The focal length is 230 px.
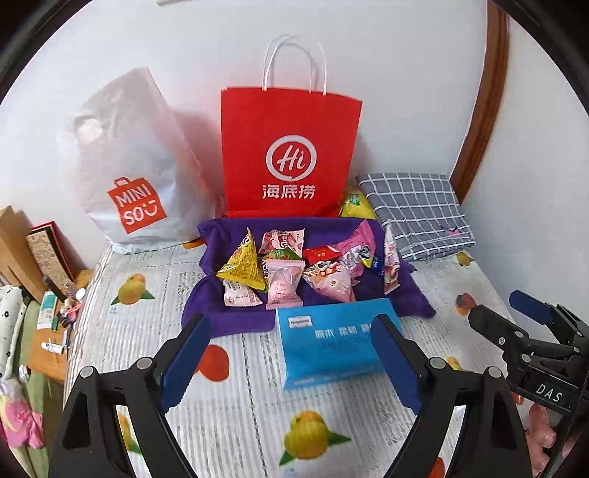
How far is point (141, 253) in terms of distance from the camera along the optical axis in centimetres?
37.2

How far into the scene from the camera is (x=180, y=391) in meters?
0.068

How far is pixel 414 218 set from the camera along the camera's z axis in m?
0.469

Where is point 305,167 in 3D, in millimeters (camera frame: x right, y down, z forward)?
(27, -149, 363)

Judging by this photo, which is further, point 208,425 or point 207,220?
point 207,220

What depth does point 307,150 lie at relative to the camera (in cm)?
34.0

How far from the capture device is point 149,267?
35.0cm

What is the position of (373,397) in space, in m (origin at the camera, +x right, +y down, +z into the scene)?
(0.108, 0.182, 0.235)

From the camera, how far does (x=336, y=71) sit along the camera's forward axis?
1.085 ft

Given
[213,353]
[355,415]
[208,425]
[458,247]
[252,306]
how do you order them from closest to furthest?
[208,425], [355,415], [213,353], [252,306], [458,247]

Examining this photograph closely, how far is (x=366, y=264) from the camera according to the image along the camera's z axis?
346 mm

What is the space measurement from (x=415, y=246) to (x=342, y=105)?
30.2 cm

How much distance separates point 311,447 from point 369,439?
0.234 feet

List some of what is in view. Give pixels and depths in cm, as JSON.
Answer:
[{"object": "fruit-print table cover", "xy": [236, 416], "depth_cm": 20.8}, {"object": "blue tissue pack", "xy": [331, 342], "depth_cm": 23.1}, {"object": "white plastic bag", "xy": [129, 166], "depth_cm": 24.6}, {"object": "folded grey checked cloth", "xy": [416, 213], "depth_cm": 47.9}, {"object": "purple cloth", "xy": [228, 316], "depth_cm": 27.0}, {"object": "red paper bag", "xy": [291, 154], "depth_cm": 34.3}]

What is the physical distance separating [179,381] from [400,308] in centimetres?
32.7

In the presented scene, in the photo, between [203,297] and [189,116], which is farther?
[189,116]

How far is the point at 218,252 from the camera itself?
363 mm

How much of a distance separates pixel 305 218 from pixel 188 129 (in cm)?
29.6
